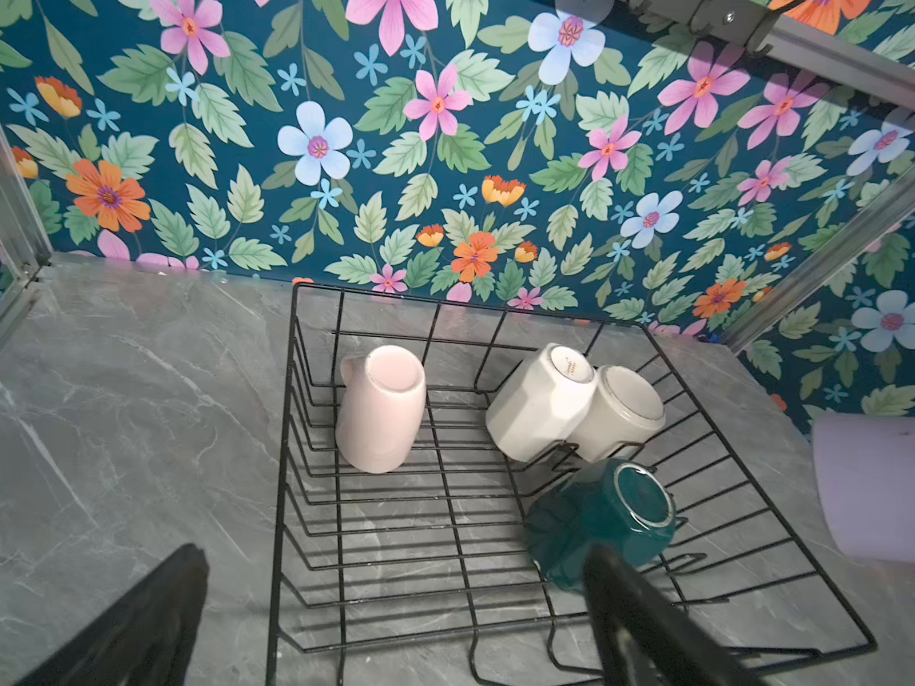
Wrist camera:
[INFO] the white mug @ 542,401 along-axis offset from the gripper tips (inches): 9.7
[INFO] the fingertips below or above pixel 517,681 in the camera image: above
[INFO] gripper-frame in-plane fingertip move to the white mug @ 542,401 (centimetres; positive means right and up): 13.8, -12.6
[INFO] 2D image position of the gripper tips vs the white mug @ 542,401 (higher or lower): lower
